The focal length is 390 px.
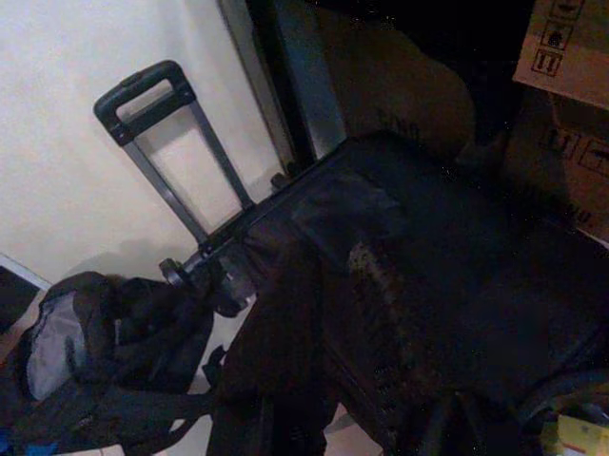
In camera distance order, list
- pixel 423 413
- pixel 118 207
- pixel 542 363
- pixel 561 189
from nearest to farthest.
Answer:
1. pixel 423 413
2. pixel 542 363
3. pixel 561 189
4. pixel 118 207

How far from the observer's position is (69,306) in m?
0.616

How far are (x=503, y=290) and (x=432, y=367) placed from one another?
1.446ft

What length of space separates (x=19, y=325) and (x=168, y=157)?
0.591 metres

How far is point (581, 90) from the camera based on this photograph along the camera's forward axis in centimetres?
34.6

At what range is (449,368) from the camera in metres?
0.062

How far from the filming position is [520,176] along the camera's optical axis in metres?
0.532

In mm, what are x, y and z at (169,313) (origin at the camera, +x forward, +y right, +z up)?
(651, -235, -146)

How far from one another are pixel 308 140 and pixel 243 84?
0.170 meters

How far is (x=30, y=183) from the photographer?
22.84 inches

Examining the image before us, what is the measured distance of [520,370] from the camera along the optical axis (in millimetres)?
395

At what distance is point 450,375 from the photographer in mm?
61

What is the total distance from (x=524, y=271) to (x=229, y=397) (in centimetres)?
47.2

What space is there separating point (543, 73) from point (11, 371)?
81.0 centimetres

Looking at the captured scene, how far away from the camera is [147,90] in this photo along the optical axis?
0.569 meters

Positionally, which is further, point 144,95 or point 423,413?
point 144,95

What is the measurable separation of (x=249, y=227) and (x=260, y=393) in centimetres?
57.2

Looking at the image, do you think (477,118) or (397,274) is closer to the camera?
(397,274)

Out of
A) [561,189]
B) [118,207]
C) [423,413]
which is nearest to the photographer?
[423,413]

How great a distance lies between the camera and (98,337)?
0.514 metres

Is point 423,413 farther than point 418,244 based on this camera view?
No

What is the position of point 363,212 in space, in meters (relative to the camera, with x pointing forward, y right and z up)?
(0.571, 0.081, 0.023)

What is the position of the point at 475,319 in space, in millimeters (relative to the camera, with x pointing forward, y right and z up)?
(438, 189, -104)
